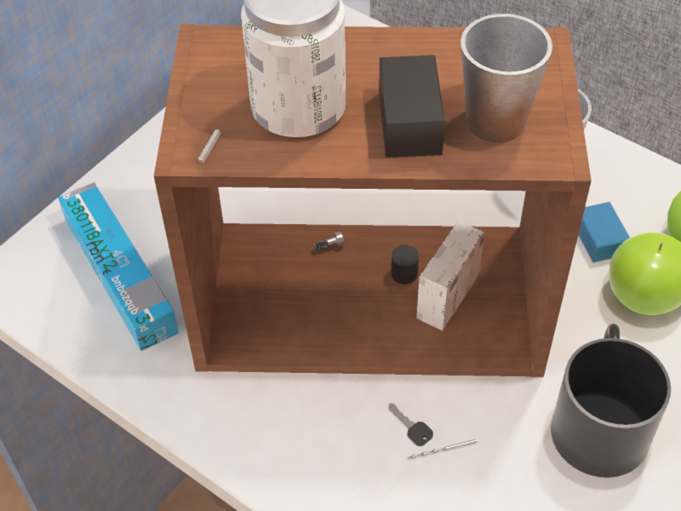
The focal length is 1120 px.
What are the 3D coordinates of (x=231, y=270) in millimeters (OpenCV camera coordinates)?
(-112, 15, 1148)

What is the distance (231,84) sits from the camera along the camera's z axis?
0.929m

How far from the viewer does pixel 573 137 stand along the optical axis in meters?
0.886

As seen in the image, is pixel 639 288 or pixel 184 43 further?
pixel 639 288

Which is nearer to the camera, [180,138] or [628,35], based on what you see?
[180,138]

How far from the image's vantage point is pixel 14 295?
114.7cm

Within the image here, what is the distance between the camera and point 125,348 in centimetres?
110.5

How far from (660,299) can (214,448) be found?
0.446 m

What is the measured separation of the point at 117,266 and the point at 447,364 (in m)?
0.340

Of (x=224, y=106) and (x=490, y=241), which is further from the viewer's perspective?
(x=490, y=241)

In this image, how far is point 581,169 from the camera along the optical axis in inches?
34.04

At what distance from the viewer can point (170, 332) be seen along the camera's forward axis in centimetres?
110.6

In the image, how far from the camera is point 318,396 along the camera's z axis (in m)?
1.069

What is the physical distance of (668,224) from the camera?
1149mm

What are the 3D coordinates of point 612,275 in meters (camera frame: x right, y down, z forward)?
(0.266, 0.020, 1.099)

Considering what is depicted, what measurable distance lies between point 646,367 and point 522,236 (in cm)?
21.4

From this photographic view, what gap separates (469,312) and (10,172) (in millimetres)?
505
